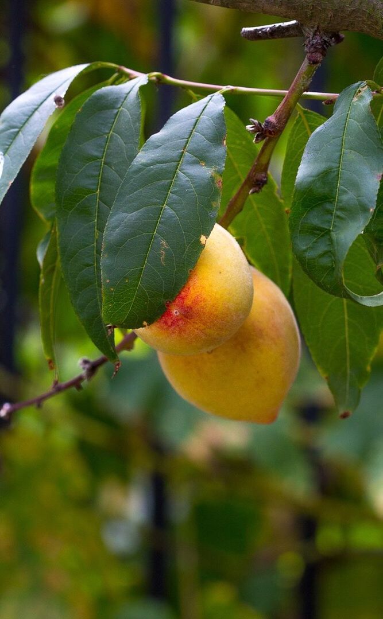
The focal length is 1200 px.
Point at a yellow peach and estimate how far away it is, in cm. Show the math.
Pixel: (243, 362)
Edges: (198, 407), (291, 311)
Size in the image = √((291 − 198)² + (407 − 311)²) = 134 px
Physical size ≈ 6.5 cm
Distance from the camera = focal length × physical size ÷ size in the image = 1200 × 6.5 ÷ 134 = 58.2 cm
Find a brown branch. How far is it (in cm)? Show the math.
Pixel: (279, 121)
Edges: (225, 227), (325, 34)
Size in the image = √((325 − 225)² + (227 − 34)²) = 217 px
Physical size ≈ 9.4 cm
Distance from the camera = focal length × physical size ÷ size in the image = 1200 × 9.4 ÷ 217 = 52.0 cm
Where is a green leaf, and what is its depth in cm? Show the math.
Pixel: (93, 195)
Edges: (93, 342), (108, 86)
Size in the image = √((108 − 93)² + (342 − 86)²) = 256 px
Physical size ≈ 11.6 cm
Distance from the camera = focal length × physical size ÷ size in the image = 1200 × 11.6 ÷ 256 = 54.4 cm
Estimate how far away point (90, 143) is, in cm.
54.9
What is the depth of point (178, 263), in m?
0.491
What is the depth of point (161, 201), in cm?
49.7
